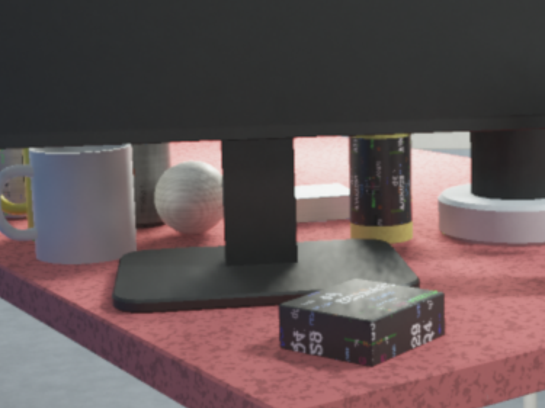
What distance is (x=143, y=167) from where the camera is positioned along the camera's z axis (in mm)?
1128

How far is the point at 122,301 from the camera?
0.846 m

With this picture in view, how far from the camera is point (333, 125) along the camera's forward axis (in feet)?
2.986

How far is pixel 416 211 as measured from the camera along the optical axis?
118.4cm

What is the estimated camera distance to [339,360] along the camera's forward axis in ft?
2.357

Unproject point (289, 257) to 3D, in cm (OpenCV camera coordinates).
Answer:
(1.3, 4.1, 93.5)

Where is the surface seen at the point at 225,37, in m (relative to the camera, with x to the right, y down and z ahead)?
(-0.034, -0.122, 0.892)

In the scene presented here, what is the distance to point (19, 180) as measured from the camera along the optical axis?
1.197 metres

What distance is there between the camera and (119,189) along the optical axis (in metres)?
1.012

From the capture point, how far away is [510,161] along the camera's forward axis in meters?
1.023

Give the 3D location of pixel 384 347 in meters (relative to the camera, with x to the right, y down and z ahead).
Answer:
(0.066, 0.085, 0.709)

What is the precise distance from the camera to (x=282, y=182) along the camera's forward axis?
924 millimetres
